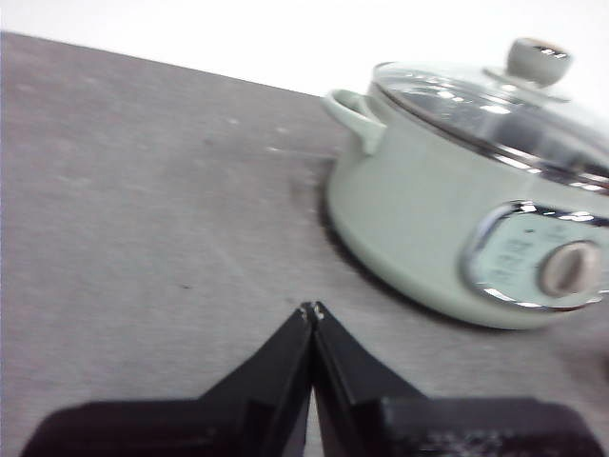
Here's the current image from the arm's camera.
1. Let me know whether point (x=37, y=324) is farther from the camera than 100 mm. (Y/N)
Y
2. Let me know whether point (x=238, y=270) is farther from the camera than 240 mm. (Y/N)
Y
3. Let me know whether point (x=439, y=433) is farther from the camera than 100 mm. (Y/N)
N
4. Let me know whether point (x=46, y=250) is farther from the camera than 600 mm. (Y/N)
N
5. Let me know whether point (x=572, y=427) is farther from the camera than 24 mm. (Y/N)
Y
